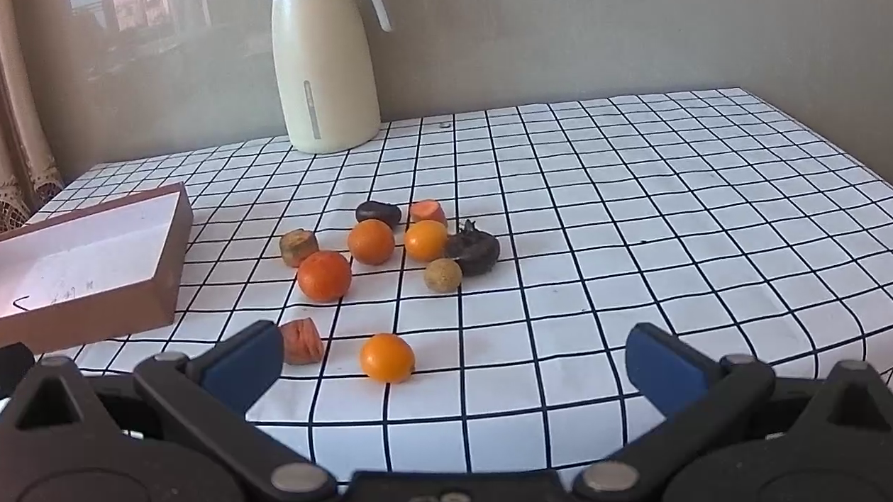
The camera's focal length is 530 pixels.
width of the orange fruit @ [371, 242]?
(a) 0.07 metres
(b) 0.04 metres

b

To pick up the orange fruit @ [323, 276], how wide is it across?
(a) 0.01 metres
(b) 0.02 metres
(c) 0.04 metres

c

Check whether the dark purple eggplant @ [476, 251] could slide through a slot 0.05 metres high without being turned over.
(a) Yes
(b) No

a

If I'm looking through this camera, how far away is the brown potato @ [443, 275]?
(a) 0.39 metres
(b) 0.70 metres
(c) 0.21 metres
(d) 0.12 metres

a

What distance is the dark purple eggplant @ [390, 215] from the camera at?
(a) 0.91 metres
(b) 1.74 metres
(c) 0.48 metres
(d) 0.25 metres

c

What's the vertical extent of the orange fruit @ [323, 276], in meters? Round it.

0.03 metres

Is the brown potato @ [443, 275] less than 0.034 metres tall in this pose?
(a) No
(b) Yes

b

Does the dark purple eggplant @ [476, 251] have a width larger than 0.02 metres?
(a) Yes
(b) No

a

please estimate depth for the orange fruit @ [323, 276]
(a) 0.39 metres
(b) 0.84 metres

a

